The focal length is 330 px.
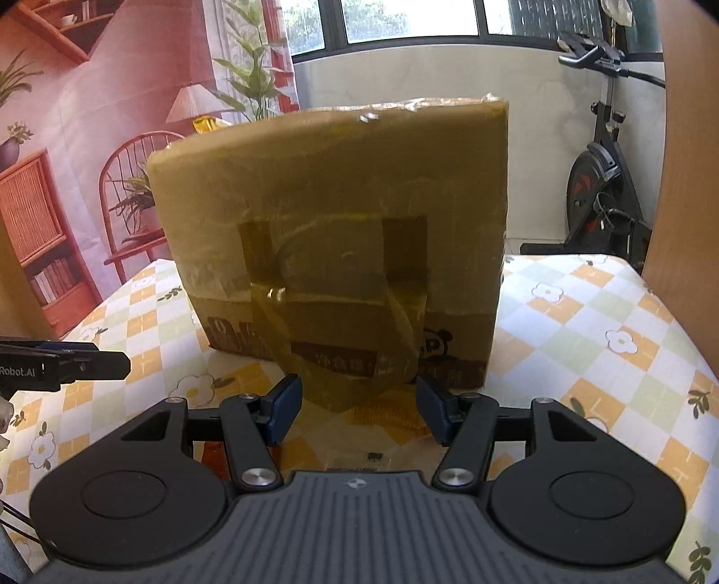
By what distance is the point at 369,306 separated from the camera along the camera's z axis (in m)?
0.241

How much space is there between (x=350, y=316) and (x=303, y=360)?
0.157ft

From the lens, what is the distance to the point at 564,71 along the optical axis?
3.404ft

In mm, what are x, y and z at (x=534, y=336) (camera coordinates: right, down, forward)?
(181, 40, 304)

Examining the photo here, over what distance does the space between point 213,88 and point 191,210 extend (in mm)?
1063

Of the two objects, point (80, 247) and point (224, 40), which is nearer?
point (80, 247)

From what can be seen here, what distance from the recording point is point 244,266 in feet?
0.845

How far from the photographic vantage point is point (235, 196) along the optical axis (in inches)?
8.75

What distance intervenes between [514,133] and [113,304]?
63.47 inches

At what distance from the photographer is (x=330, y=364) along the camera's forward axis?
11.36 inches

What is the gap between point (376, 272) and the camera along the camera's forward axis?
22.4cm

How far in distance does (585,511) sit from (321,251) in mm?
211

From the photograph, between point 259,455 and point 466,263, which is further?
point 466,263

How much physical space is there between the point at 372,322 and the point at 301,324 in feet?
0.204

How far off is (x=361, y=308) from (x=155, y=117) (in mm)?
1076

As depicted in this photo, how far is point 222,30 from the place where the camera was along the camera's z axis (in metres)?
0.879

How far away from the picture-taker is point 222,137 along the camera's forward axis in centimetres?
20.0

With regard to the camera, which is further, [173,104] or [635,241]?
[173,104]

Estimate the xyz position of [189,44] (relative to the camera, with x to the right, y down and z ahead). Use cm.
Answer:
(-58.5, -88.8, 81.5)

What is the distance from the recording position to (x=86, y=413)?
0.277 meters

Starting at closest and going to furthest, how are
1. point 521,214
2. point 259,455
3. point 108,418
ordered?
point 259,455, point 108,418, point 521,214

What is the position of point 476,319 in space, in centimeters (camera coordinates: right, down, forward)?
(8.4, 1.5, 22.3)

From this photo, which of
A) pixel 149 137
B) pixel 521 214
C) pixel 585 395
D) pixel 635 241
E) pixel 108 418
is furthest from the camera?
pixel 521 214
